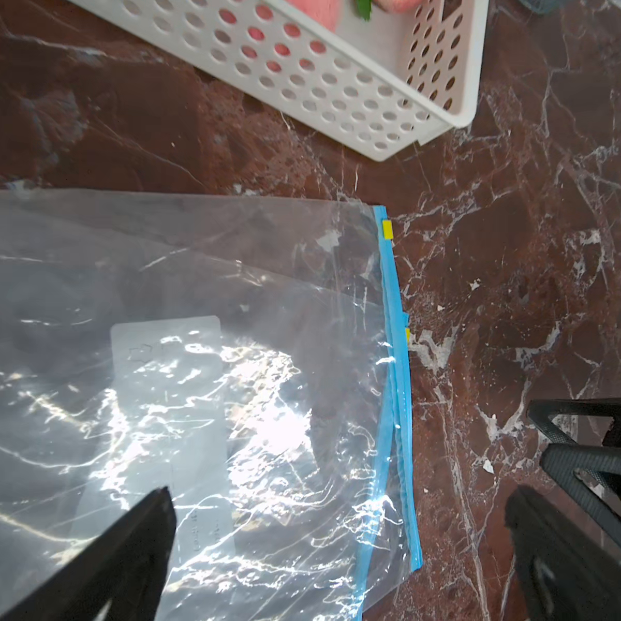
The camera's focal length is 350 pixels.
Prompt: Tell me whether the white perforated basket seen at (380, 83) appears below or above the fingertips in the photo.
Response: above

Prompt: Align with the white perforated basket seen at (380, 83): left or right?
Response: right

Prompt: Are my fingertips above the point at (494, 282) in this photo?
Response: no

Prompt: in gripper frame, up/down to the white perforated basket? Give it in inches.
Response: up 4.2 in

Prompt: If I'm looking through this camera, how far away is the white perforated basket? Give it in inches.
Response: 7.7 in

